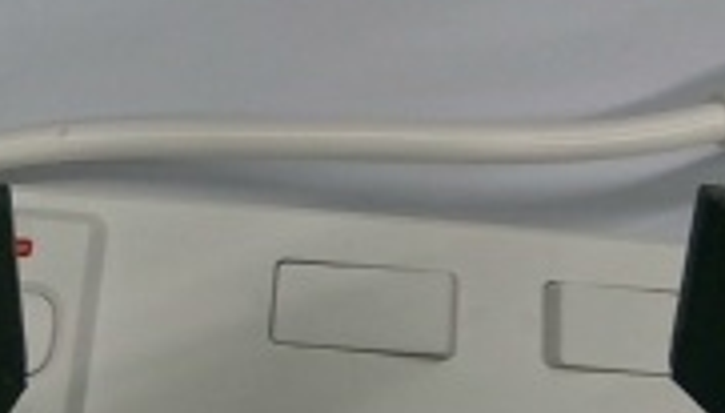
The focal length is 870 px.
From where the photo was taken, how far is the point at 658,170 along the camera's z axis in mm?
179

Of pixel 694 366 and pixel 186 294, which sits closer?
pixel 694 366

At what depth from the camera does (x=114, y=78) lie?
6.89 inches

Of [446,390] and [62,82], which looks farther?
[62,82]

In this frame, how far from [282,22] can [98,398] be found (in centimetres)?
8.7

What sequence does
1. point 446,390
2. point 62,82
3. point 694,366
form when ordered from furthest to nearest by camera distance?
point 62,82 → point 446,390 → point 694,366

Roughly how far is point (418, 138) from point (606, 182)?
0.148 ft

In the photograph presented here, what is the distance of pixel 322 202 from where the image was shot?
0.172m

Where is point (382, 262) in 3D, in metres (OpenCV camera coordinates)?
(0.003, 0.009, 0.144)

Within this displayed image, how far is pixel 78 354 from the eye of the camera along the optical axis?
135mm

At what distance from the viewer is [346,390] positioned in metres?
0.138

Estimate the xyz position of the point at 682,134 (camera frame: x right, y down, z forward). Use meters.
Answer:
(0.056, -0.013, 0.158)

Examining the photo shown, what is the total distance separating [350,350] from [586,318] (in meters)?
0.038

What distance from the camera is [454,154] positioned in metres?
0.156

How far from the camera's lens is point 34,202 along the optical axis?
140 mm

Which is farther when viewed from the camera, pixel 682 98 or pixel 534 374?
pixel 682 98

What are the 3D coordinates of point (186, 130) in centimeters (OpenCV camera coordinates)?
(-3.3, -1.4, 16.1)

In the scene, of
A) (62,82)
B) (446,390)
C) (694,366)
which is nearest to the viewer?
(694,366)

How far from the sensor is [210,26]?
180 millimetres

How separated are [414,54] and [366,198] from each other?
0.033 m

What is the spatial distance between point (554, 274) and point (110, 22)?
10.3 cm

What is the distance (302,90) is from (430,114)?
0.087ft

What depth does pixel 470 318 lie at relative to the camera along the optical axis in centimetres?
14.3
